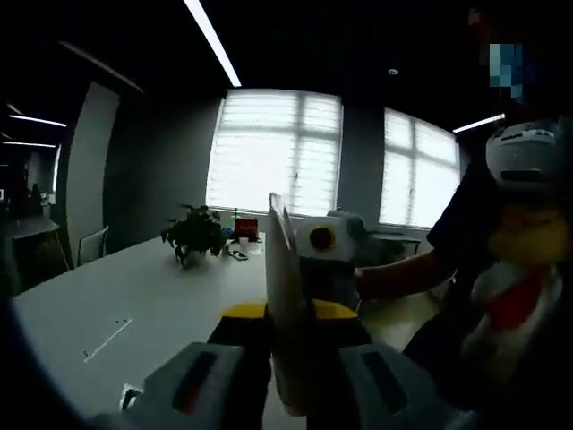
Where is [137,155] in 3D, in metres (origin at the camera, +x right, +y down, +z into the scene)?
(-2.514, -0.965, 2.236)

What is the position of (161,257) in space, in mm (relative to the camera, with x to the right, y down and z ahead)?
(-798, 269, 952)

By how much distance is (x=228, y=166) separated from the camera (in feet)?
7.939

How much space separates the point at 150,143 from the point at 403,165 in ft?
12.890

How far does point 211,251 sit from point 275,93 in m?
2.326

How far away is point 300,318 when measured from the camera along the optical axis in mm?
91

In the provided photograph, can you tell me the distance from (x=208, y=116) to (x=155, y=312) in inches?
102.83

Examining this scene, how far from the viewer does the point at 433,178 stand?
2410 millimetres

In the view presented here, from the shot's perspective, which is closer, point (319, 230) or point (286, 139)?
point (319, 230)

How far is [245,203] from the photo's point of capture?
97.70 inches

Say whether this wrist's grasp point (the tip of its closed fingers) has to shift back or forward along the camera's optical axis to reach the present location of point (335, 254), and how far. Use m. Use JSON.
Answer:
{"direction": "forward", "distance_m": 0.069}

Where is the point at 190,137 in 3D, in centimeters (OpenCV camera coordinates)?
(-144.6, -110.7, 229.7)

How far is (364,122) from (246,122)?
1667mm

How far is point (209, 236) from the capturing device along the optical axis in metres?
0.932

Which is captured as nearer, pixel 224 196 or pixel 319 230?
pixel 319 230

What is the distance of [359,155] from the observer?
2.367 metres

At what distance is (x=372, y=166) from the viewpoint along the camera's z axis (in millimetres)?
2382

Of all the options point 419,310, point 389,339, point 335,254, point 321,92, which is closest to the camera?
point 335,254

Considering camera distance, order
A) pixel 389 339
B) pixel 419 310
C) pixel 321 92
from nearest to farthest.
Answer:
pixel 389 339 < pixel 419 310 < pixel 321 92

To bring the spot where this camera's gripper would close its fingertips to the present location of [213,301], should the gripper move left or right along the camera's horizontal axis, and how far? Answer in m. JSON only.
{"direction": "left", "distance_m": 0.305}

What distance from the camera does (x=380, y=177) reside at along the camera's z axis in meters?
2.399

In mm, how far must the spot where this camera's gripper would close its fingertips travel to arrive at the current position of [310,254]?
79

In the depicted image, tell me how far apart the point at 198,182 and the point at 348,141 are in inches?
84.35

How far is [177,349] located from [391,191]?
283.3cm

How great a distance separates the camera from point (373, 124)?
2.311 m

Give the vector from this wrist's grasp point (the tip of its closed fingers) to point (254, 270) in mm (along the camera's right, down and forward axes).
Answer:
(-200, 269, 911)
